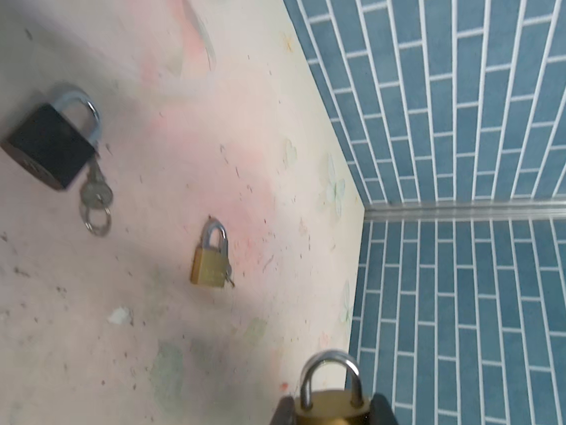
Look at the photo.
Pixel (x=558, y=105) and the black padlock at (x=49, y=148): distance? approx. 65.5 centimetres
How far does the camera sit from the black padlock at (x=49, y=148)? approx. 19.0 centimetres
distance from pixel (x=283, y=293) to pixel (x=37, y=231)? approx. 28.2 centimetres
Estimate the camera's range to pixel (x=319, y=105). approx. 55.5 centimetres
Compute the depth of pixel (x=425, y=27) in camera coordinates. approx. 45.4 centimetres
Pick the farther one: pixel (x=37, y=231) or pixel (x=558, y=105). pixel (x=558, y=105)
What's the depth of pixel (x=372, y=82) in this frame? approx. 55.6 centimetres
